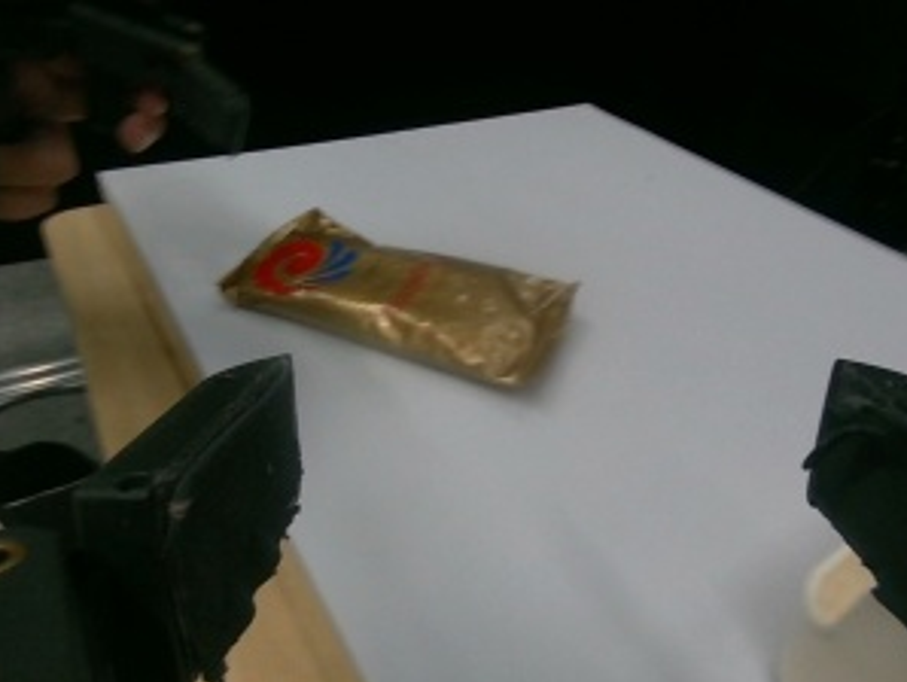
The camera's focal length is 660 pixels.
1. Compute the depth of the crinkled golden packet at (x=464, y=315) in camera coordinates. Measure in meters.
0.362
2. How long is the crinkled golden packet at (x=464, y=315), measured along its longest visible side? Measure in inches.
7.5
